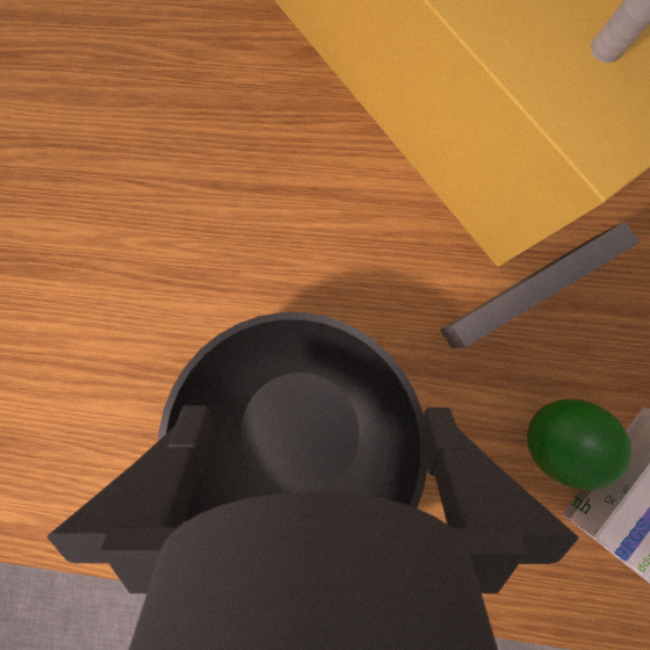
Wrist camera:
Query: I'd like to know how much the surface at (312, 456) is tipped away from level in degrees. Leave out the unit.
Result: 0
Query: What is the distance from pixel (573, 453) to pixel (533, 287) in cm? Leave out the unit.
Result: 6.7
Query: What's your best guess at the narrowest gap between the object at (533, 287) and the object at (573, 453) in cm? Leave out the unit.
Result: 3.9
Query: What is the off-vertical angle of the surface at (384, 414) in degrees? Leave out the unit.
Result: 39
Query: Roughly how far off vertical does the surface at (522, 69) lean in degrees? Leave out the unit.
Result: 90
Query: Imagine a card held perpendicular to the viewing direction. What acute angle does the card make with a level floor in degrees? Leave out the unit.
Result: 6
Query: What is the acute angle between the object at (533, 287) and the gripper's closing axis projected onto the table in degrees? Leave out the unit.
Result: 31
